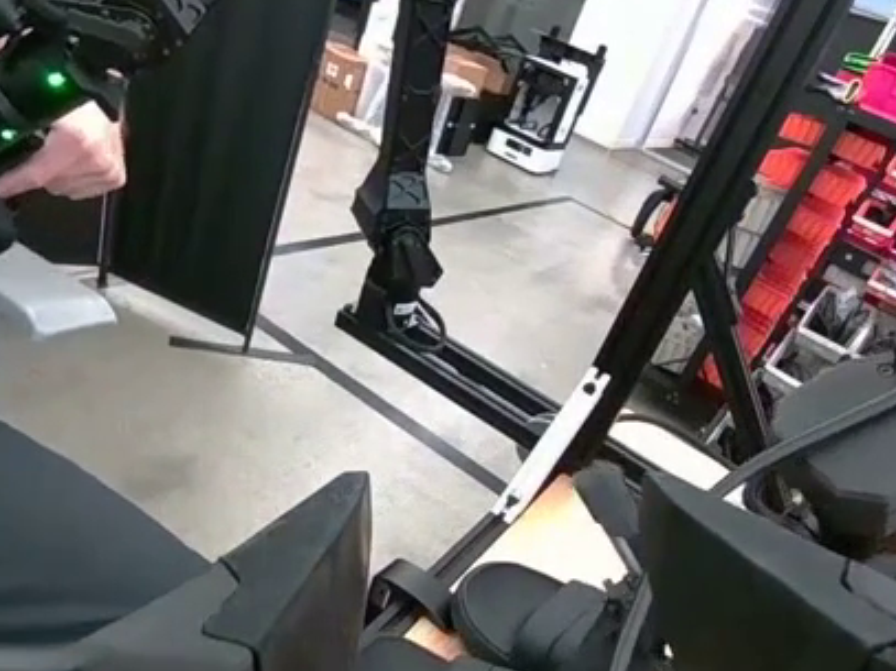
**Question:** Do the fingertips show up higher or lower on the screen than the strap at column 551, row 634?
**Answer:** higher

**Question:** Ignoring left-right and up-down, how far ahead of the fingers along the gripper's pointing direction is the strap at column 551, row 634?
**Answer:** 25.0 cm

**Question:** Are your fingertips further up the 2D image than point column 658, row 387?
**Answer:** no

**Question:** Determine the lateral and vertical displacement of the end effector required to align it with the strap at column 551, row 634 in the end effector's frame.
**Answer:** 5.8 cm right / 23.4 cm down

